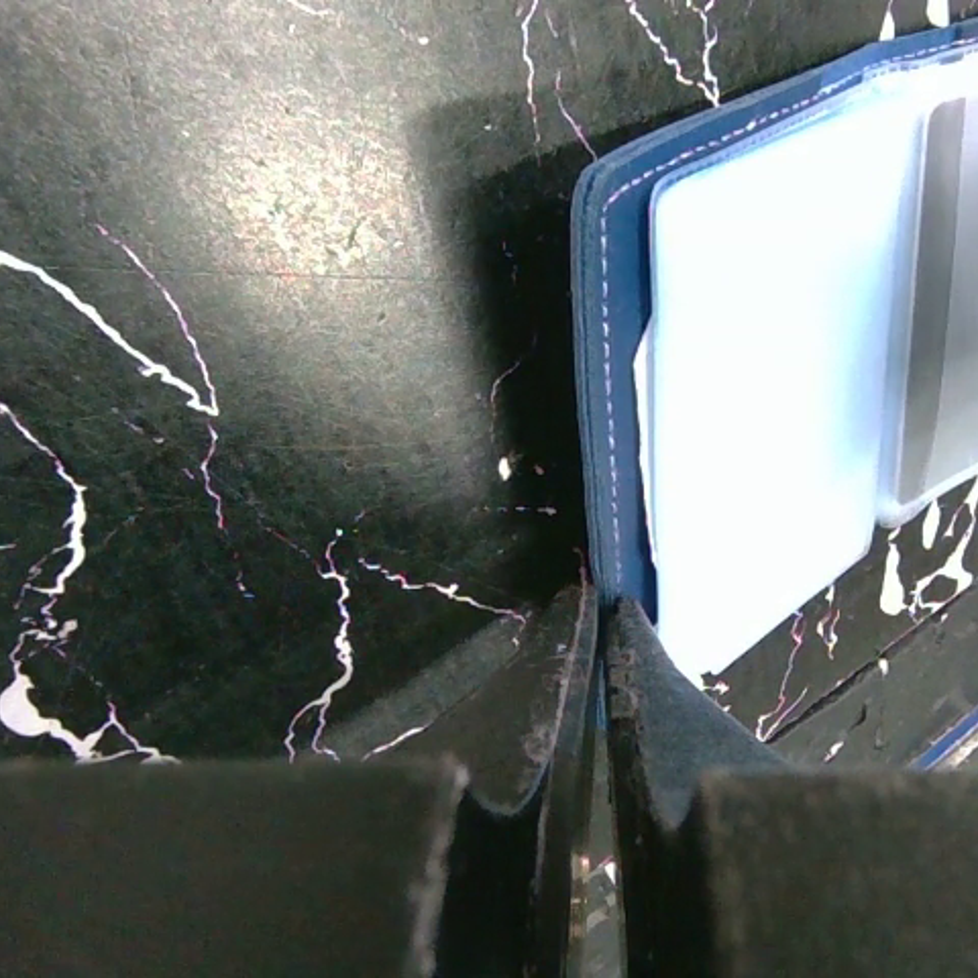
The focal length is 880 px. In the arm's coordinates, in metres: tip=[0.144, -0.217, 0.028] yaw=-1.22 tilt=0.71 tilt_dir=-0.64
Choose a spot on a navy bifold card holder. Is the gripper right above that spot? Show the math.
Navy bifold card holder: pixel (840, 239)
Going straight down, the gripper lands at: (553, 564)
Gap right in the image: about 0.046 m
Gap up in the image: about 0.056 m
Image right, in the arm's axes = (cos(yaw), sin(yaw)) = (cos(-1.22), sin(-1.22)) = (0.344, -0.939)
Image up, in the arm's axes = (-sin(yaw), cos(yaw)) = (0.939, 0.344)
Move = gap right * image right + gap up * image up = 0.046 * (0.344, -0.939) + 0.056 * (0.939, 0.344) = (0.068, -0.024) m
Target = tip + move = (0.144, -0.217) + (0.068, -0.024) = (0.212, -0.241) m
Length of the move = sqrt(0.068^2 + (-0.024)^2) = 0.072 m
Lined up (within 0.02 m)? 0.072 >= 0.02, so no
